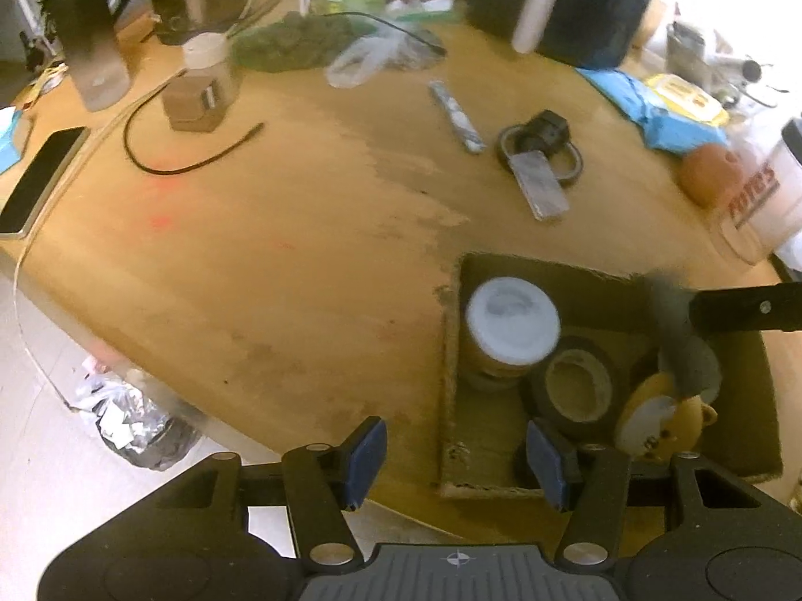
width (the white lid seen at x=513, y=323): 5 centimeters
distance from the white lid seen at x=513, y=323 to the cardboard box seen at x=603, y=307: 9 centimeters
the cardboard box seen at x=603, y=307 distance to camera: 29 centimeters
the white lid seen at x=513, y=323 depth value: 24 centimeters
